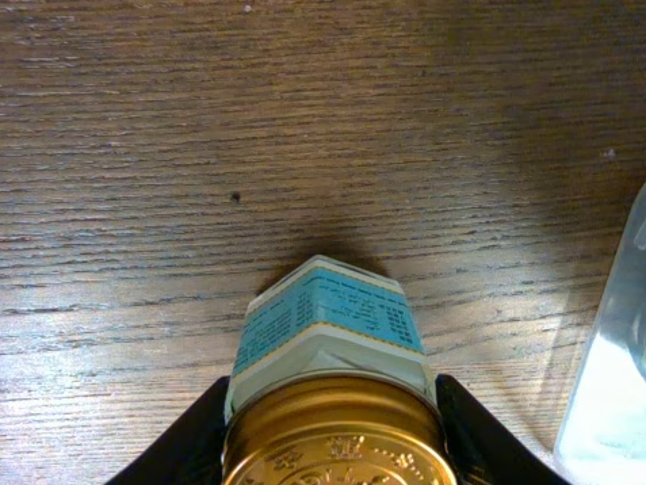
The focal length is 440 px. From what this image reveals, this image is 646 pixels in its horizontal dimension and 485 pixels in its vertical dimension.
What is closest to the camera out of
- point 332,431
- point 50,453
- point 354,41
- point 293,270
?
point 332,431

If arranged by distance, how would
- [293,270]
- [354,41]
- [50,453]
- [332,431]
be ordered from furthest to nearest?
[50,453] > [293,270] > [354,41] > [332,431]

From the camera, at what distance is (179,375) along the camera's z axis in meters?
0.123

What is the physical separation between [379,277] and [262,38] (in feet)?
0.195

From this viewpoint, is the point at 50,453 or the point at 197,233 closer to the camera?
the point at 197,233

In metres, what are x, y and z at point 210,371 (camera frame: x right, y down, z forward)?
(-0.031, 0.036, 0.123)

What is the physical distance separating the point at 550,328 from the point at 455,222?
0.045 meters

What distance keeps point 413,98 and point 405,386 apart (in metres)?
0.059

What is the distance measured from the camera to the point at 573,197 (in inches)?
4.10

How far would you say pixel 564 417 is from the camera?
0.444 feet

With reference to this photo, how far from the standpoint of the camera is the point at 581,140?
3.87 inches

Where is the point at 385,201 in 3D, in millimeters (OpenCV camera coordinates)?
(15, -10, 104)

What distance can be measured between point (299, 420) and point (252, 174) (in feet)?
0.183

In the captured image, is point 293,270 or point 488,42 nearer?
point 488,42

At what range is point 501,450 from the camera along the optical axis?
6.2 centimetres

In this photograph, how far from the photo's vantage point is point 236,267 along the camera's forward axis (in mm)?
110

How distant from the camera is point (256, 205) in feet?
0.338

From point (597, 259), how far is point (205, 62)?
0.350 ft

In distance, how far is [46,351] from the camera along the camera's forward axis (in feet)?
0.388

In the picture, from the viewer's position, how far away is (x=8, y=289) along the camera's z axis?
0.110 m

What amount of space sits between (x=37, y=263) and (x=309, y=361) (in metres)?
0.076

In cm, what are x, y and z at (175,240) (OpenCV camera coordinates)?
(-3.5, 0.0, 10.6)

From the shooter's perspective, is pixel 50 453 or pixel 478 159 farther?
pixel 50 453
